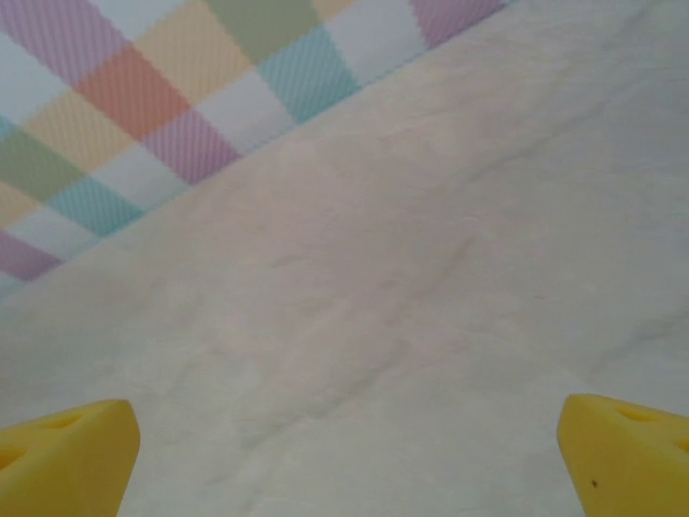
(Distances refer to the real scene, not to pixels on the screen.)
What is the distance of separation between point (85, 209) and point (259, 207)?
0.287 metres

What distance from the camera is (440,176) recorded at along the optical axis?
1.223 ft

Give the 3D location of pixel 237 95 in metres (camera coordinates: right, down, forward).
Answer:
(-0.118, -0.190, 0.485)

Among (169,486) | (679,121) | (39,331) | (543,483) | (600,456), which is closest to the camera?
(600,456)

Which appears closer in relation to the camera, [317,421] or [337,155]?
[317,421]

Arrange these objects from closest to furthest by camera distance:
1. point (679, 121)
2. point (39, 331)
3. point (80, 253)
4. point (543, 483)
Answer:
point (543, 483), point (679, 121), point (39, 331), point (80, 253)

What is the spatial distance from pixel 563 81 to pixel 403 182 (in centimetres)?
15.9

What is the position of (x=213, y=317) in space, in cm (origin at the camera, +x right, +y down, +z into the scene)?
(-12.6, 5.7, 42.3)

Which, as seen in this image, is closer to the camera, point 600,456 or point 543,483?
point 600,456

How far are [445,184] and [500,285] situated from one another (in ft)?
0.353

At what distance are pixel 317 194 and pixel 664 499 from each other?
39.2 cm

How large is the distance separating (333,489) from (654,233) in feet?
0.896

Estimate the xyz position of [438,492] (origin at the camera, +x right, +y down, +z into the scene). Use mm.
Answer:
(61, 144, 260)

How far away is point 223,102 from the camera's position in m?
0.490

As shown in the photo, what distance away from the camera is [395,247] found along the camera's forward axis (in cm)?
36.1

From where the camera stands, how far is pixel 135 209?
1.956ft

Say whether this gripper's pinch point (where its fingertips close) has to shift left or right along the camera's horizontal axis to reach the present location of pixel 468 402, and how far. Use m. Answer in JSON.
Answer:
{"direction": "right", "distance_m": 0.083}

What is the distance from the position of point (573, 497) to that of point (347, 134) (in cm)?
37.1

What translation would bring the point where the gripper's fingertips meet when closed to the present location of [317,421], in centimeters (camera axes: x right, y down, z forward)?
(-1.8, 8.8, 22.7)

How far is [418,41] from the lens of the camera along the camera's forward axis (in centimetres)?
46.9

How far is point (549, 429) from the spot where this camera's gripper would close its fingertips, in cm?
20.9

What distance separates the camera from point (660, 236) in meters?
0.268

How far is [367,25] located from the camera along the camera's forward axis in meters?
0.446

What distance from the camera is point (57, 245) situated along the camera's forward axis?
0.629 m

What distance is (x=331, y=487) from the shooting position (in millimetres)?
292

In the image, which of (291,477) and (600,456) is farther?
(291,477)

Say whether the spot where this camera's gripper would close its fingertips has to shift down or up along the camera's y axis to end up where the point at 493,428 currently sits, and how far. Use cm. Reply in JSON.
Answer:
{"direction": "down", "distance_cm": 7.0}
